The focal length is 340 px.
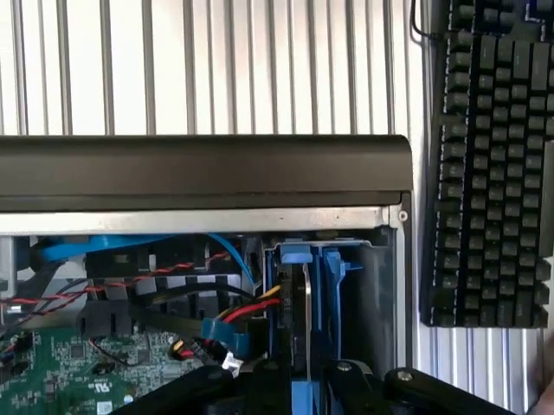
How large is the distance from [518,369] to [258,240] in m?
0.346

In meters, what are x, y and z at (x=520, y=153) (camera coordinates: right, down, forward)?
(0.240, -0.057, 0.331)

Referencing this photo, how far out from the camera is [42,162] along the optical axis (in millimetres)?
158

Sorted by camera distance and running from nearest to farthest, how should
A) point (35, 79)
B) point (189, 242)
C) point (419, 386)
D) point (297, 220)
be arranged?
point (419, 386) < point (297, 220) < point (189, 242) < point (35, 79)

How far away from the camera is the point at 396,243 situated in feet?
0.574

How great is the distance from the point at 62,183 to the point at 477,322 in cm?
36.3

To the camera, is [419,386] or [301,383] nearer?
[419,386]

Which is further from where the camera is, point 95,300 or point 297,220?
point 95,300

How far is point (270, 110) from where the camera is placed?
13.70 inches

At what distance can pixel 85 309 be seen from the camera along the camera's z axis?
0.235 m

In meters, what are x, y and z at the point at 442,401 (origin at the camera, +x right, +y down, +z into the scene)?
(0.043, 0.050, 0.088)

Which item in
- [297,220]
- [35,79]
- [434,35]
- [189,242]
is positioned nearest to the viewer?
[297,220]

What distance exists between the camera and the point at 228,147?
16.7 cm

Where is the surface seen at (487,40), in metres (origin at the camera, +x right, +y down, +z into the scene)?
(0.203, -0.165, 0.324)

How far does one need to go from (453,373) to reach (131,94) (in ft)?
1.457

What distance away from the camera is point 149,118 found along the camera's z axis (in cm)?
33.7

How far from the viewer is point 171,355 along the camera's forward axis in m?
0.313

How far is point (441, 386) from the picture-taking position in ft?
0.311

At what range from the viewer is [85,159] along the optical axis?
15.9 centimetres

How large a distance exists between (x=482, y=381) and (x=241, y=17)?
46.4 centimetres

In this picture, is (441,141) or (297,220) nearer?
(297,220)

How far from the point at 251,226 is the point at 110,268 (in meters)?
0.122

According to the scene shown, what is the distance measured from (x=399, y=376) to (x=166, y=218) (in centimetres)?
11.9
